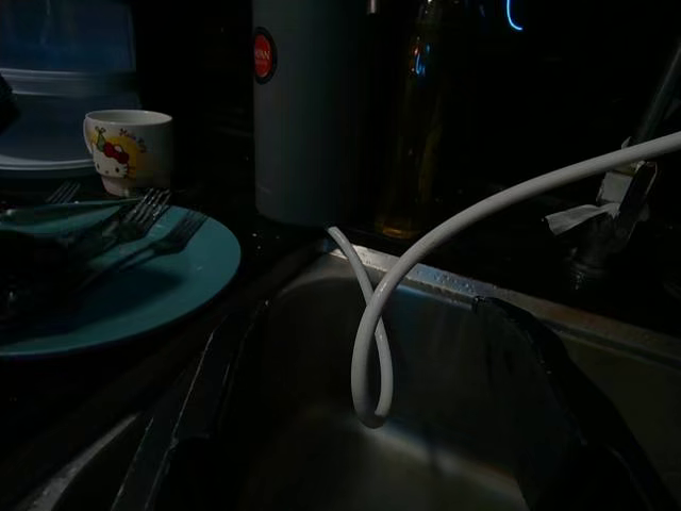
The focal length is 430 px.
### I need to know: is point (370,290) nearer the camera than the white hose @ (363,360) is?
No.

### What depth does the camera see point (92,191) at (cm)?
Around 46.7 centimetres.

### i need the depth for point (12,462)
Give it in cm.
19.6 centimetres.

### How far is it from the white hose @ (363,360) over to point (282,77) (cm)?
My estimate is 25.6 centimetres.

### Compute the depth of point (442,451) in camera coordinates. Give it in cm.
Looks like 45.0 centimetres.

### the depth at point (147,208) (cm)?
38.6 centimetres.

### Work out whether point (114,411) or point (282,77) is the more distant one.
That's point (282,77).

